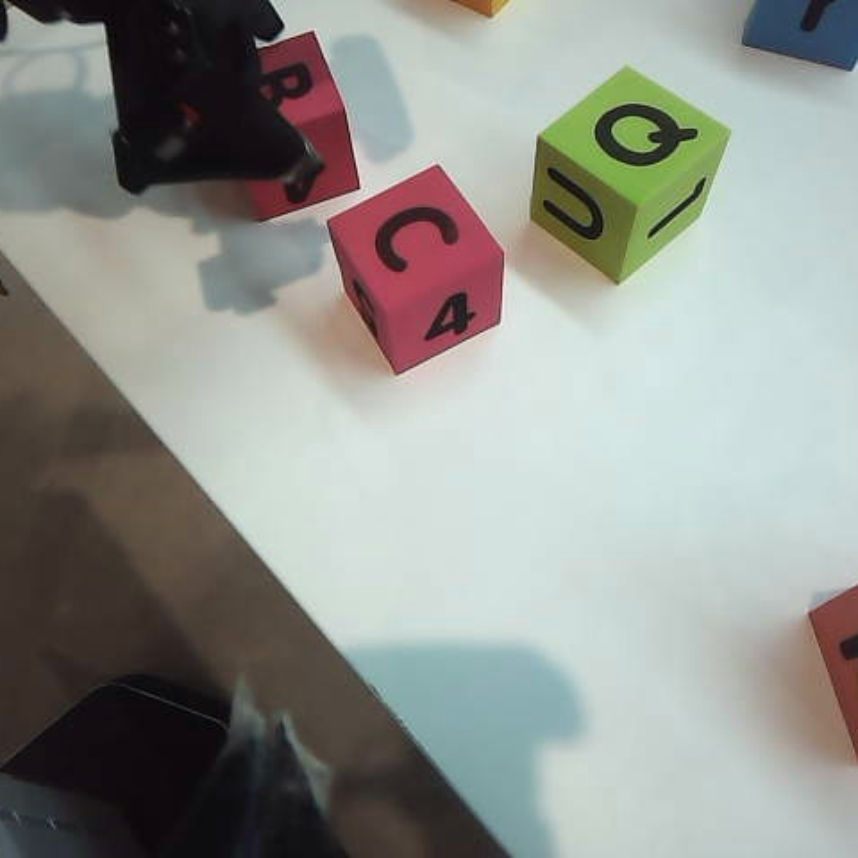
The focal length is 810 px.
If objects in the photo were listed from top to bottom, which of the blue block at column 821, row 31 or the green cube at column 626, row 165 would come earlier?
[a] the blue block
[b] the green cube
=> a
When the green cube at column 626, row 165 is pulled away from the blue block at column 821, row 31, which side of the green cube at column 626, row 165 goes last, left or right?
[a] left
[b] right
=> b
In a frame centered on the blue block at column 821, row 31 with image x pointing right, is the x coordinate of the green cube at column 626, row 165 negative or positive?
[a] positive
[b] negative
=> b
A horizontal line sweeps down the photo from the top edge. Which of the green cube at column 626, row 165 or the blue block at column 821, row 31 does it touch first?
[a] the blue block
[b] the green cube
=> a
